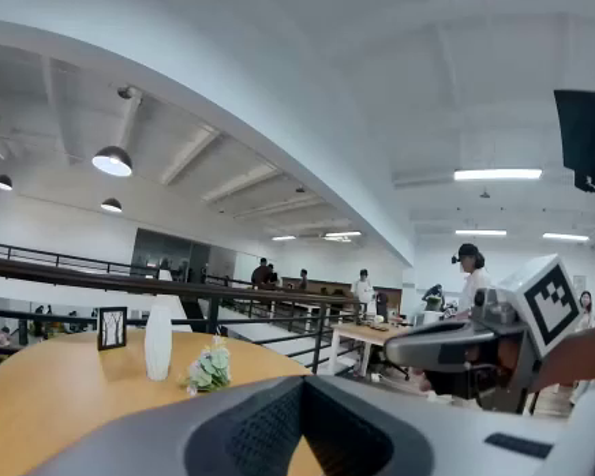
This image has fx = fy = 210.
Give the pixel coordinates of the vase.
column 157, row 338
